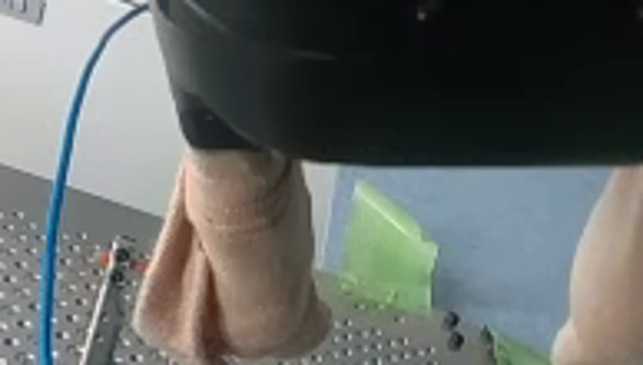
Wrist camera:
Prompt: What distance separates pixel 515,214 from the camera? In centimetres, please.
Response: Approximately 92.6cm

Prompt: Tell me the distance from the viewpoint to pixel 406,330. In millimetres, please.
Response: Approximately 685mm

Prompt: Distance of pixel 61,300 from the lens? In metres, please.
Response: Approximately 0.573m

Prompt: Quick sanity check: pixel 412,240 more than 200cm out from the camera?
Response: No

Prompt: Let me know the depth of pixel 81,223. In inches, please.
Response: Approximately 26.1in

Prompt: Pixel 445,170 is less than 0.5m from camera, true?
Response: No

